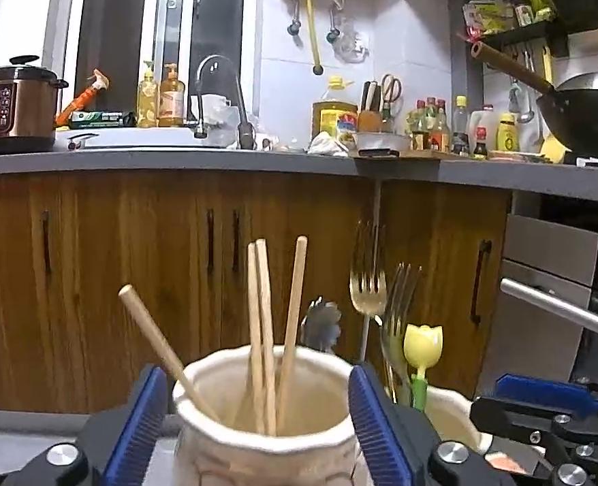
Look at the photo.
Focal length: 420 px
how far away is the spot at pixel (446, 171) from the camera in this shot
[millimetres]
780 millimetres
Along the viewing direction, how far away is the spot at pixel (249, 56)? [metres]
1.599 metres
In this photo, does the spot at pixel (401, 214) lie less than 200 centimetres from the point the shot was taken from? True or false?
true
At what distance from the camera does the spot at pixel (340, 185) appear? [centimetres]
107.3 centimetres
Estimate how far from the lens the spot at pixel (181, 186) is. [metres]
0.955 metres
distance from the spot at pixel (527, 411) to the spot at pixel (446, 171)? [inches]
26.9 inches
